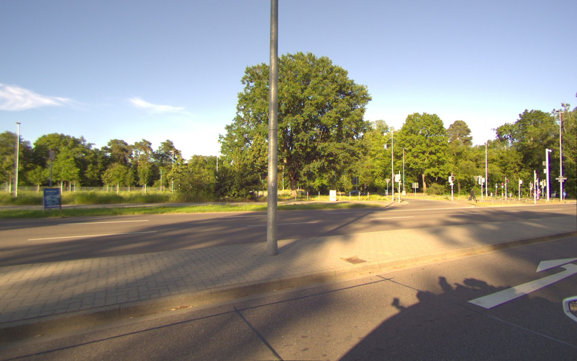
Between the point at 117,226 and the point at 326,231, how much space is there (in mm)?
6586

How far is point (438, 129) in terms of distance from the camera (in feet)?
248

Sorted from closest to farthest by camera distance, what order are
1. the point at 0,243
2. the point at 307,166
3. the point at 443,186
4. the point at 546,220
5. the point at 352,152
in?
1. the point at 0,243
2. the point at 546,220
3. the point at 352,152
4. the point at 307,166
5. the point at 443,186

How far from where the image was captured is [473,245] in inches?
273

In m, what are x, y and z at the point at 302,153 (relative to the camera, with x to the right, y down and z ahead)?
(1.94, -4.53, 47.78)

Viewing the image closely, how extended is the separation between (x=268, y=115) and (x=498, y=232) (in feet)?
24.9

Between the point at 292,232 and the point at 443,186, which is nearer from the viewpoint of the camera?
the point at 292,232

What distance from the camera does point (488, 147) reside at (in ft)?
233

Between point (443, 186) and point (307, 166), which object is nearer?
point (307, 166)

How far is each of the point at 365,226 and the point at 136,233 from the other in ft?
23.6

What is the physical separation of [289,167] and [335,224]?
32.4m

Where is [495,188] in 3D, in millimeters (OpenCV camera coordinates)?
(52390, 1371, 75896)

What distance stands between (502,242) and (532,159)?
85255mm

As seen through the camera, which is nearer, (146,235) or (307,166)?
(146,235)

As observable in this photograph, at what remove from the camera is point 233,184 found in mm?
26139

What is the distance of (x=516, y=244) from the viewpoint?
7.56 m

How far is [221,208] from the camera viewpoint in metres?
17.1

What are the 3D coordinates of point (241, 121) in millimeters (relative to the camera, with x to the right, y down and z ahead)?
(-7187, -8622, 43262)

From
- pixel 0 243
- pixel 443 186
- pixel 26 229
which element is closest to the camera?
pixel 0 243

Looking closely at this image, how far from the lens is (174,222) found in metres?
10.6

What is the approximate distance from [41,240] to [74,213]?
7.84 metres

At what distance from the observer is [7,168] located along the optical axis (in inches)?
1769

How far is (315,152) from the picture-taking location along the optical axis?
48.6 m
